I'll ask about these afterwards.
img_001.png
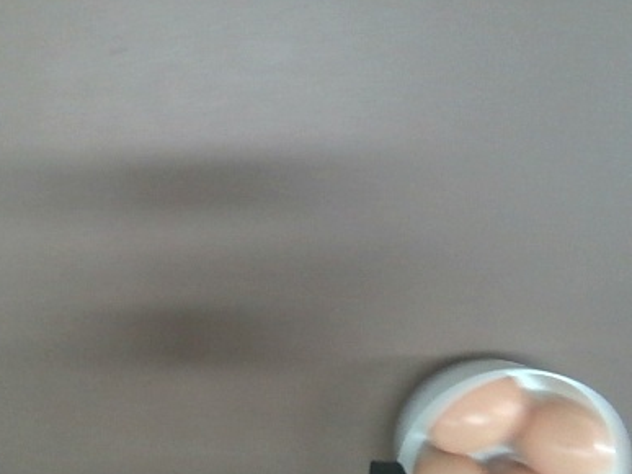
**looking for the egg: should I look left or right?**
right

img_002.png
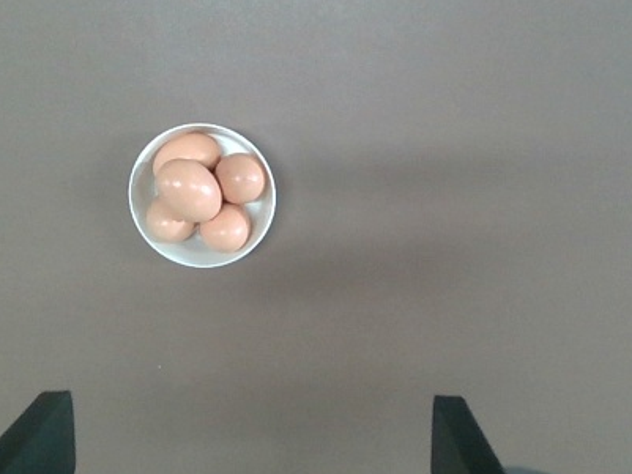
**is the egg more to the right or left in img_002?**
left

